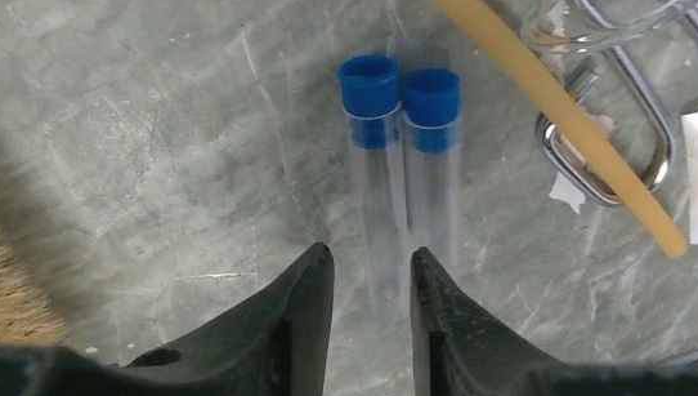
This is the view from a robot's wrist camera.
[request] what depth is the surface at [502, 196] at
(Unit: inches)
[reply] 6.1 in.
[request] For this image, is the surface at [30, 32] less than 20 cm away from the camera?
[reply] Yes.
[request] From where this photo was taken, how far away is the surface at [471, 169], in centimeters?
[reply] 14.7 cm.
